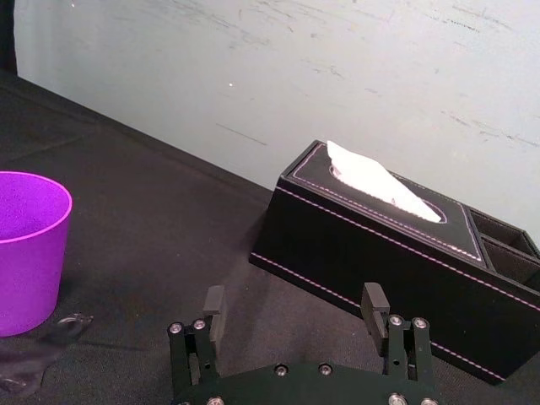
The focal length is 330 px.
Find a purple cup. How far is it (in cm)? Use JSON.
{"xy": [36, 204], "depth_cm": 20.6}
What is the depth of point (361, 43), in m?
0.56
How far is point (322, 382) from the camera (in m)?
0.12
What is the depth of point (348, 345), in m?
0.27
